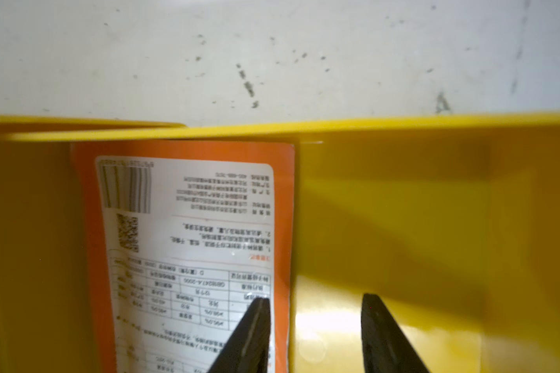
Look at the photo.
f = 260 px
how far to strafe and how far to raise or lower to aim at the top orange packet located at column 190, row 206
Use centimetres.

5.8 to the left and 1.7 up

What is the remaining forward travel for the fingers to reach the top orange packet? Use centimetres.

3.7

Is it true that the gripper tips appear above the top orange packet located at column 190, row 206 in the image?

no

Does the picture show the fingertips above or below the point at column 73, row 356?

above

